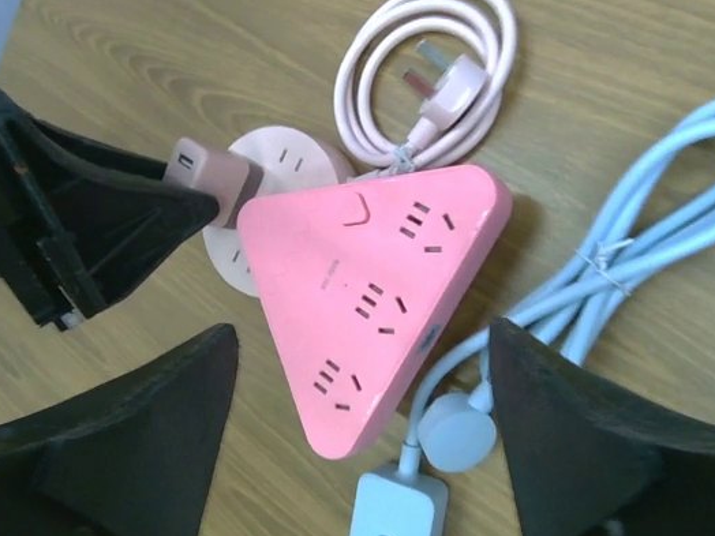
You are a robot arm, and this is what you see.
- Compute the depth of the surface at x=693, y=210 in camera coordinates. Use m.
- 0.229 m.
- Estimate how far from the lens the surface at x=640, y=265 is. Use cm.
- 22.4 cm.
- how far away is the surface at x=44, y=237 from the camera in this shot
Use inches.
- 8.5 in.
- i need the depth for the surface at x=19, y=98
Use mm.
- 487 mm.
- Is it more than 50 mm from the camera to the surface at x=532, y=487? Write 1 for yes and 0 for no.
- 1
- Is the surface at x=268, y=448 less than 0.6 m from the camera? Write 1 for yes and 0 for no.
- 1
